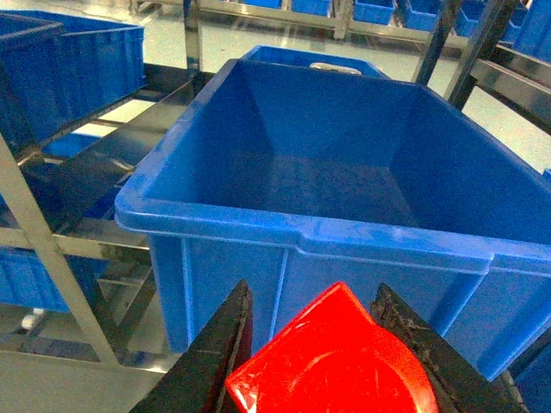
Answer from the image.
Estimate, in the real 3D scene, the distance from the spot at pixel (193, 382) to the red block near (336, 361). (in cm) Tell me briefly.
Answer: Somewhere around 3 centimetres.
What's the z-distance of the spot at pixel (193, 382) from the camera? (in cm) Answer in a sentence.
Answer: I'd say 6 centimetres.
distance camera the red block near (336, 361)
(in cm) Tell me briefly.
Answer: Looks like 6 centimetres.
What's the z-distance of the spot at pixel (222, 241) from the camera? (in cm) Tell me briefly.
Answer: Roughly 22 centimetres.
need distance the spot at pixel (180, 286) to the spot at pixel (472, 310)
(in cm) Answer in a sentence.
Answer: They're about 22 centimetres apart.
